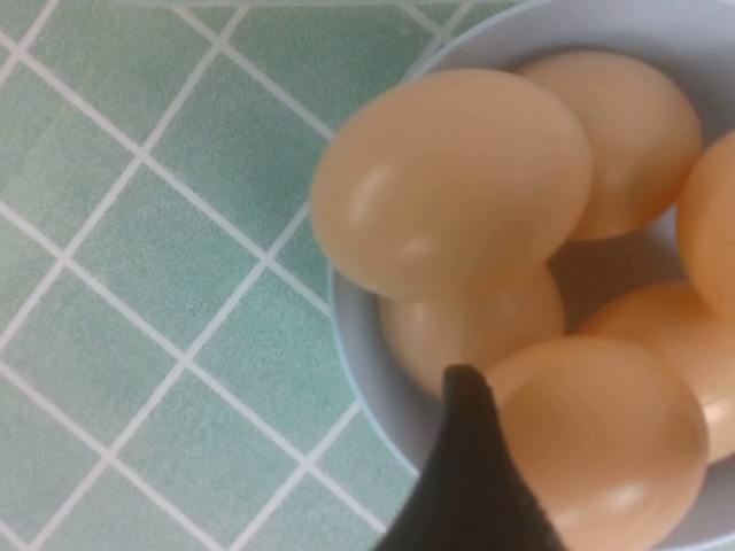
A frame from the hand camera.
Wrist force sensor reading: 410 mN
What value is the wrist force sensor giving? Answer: The wrist force sensor reads 410 mN.
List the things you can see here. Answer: Eggs, bowl, green patterned surface, dark gripper finger
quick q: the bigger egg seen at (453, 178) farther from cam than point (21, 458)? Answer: no
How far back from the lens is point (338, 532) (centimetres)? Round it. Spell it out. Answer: twenty-one centimetres
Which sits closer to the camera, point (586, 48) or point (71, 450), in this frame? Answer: point (586, 48)
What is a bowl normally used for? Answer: A bowl is normally used for holding or serving food.
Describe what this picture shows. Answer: Several brown eggs sit in a pale round bowl on a green surface with a white criss-cross pattern, with a dark gripper finger reaching in at the bottom.
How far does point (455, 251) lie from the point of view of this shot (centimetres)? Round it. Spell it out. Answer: twelve centimetres
